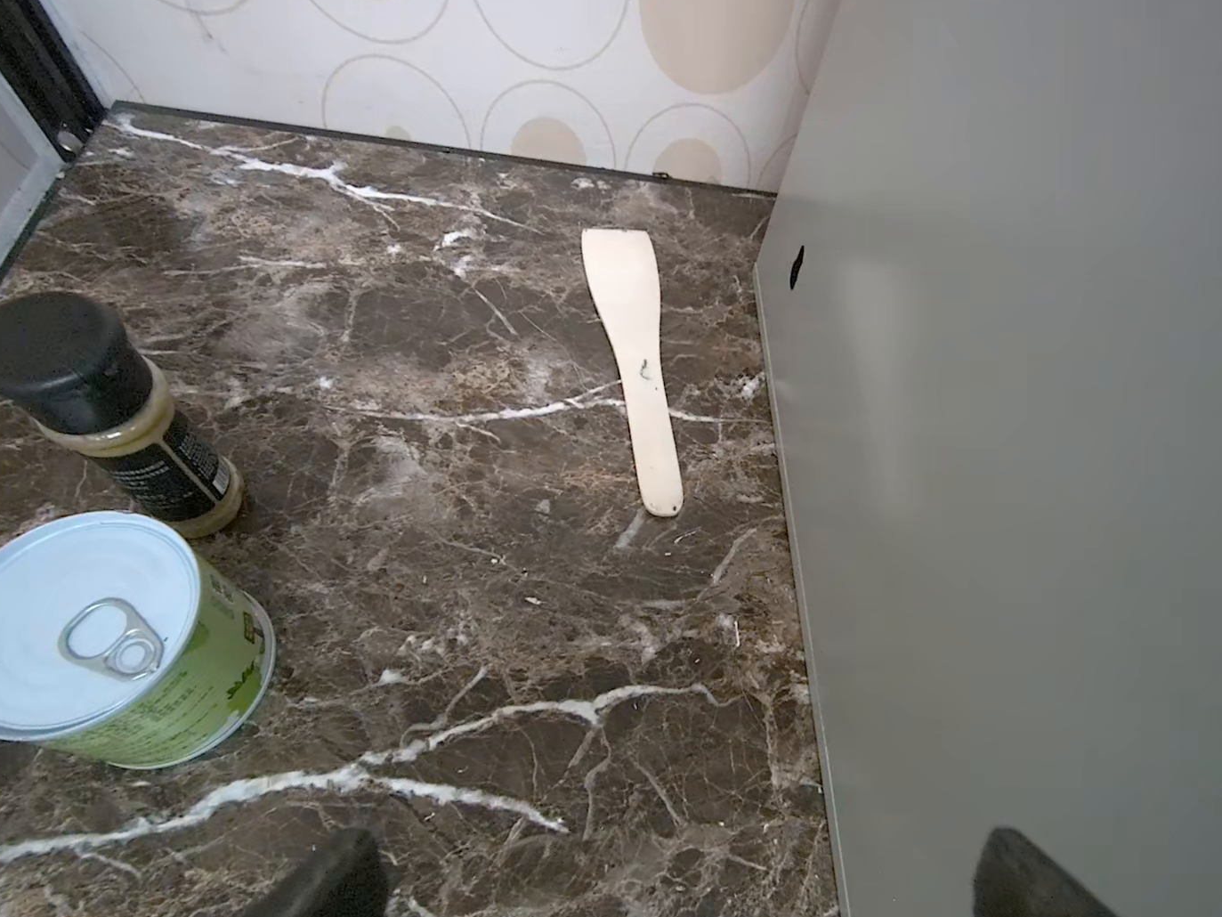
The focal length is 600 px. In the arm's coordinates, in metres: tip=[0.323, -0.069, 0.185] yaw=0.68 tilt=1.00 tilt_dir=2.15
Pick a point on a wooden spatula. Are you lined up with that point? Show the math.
Wooden spatula: at (623, 277)
Spot straight below the gripper: (600, 889)
Gap right in the image: about -0.005 m (measured in the arm's xy plane; from this camera angle, the point appears right of the landing spot)
Gap up in the image: about 0.334 m
Image right, in the arm's axes = (cos(yaw), sin(yaw)) = (cos(0.68), sin(0.68)) = (0.778, 0.629)
Image up, in the arm's axes = (-sin(yaw), cos(yaw)) = (-0.629, 0.778)
Move = gap right * image right + gap up * image up = -0.005 * (0.778, 0.629) + 0.334 * (-0.629, 0.778) = (-0.214, 0.257) m
Target = tip + move = (0.323, -0.069) + (-0.214, 0.257) = (0.109, 0.188) m
Distance to move = sqrt((-0.214)^2 + 0.257^2) = 0.334 m
Lined up (within 0.02 m)? 0.334 >= 0.02, so no
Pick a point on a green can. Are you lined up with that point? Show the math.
Green can: at (101, 648)
Spot straight below the gripper: (600, 889)
Gap right in the image: about -0.176 m
Gap up in the image: about 0.066 m
Image right, in the arm's axes = (cos(yaw), sin(yaw)) = (cos(0.68), sin(0.68)) = (0.778, 0.629)
Image up, in the arm's axes = (-sin(yaw), cos(yaw)) = (-0.629, 0.778)
Move = gap right * image right + gap up * image up = -0.176 * (0.778, 0.629) + 0.066 * (-0.629, 0.778) = (-0.178, -0.059) m
Target = tip + move = (0.323, -0.069) + (-0.178, -0.059) = (0.145, -0.128) m
Distance to move = sqrt((-0.178)^2 + (-0.059)^2) = 0.188 m
Lined up (within 0.02 m)? 0.188 >= 0.02, so no
